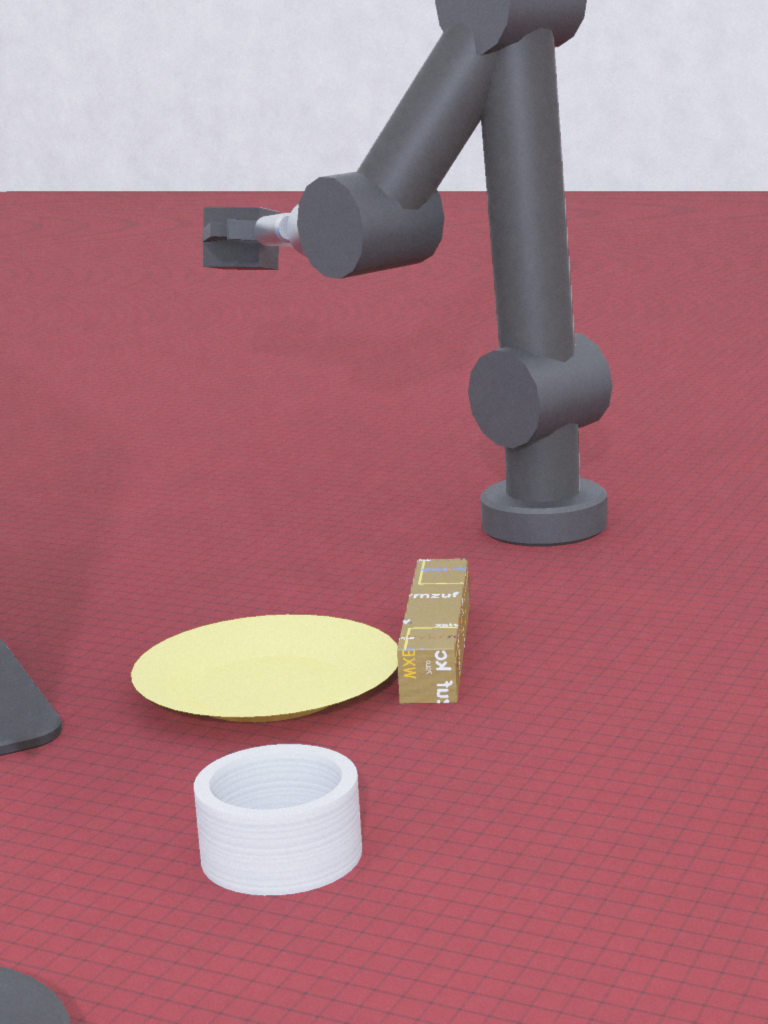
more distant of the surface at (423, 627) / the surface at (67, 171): the surface at (67, 171)
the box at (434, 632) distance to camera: 1.20 metres
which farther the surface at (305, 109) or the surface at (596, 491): the surface at (305, 109)
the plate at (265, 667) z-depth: 1.26 metres
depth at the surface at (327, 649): 1.27 metres
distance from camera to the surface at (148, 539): 1.59 metres
